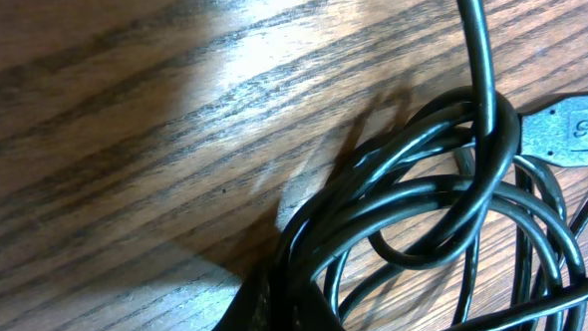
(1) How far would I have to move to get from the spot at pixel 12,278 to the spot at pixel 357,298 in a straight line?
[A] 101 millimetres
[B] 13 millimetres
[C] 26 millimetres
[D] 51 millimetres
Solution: [A]
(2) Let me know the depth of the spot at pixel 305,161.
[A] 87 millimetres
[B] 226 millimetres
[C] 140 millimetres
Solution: [A]
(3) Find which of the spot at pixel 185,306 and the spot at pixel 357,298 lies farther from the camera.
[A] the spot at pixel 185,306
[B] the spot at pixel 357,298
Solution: [B]
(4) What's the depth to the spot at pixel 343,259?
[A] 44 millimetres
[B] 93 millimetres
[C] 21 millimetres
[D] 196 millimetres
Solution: [B]
